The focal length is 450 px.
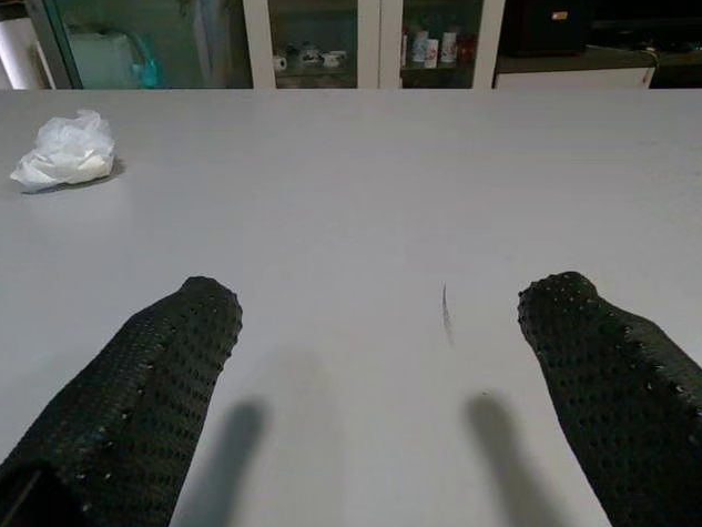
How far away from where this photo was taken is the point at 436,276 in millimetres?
204

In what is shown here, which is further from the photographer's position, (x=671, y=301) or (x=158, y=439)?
(x=671, y=301)

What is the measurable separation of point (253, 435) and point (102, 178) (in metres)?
0.257

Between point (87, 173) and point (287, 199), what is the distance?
0.477ft

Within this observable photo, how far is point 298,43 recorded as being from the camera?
1044 millimetres

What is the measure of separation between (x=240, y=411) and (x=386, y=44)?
3.460 ft

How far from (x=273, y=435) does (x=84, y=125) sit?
11.01 inches

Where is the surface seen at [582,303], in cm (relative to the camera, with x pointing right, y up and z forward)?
(4.4, -0.7, 8.4)

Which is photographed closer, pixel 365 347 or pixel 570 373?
pixel 570 373

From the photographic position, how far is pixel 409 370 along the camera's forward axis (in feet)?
0.522

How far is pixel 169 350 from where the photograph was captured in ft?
0.231

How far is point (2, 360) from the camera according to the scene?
0.534 feet

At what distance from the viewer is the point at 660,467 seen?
63 millimetres

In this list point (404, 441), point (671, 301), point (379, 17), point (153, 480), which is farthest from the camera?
point (379, 17)

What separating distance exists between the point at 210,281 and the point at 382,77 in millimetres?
1080

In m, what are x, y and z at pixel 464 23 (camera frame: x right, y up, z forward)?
(0.267, 0.565, 1.048)

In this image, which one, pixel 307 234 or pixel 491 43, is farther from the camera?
pixel 491 43

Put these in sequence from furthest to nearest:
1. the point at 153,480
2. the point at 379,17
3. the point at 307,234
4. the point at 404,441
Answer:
the point at 379,17, the point at 307,234, the point at 404,441, the point at 153,480

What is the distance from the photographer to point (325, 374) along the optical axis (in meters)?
0.158

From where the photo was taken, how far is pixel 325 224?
24.8 centimetres

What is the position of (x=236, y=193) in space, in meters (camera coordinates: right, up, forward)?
(-0.073, 0.045, 0.286)

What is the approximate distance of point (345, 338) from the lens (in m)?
0.173
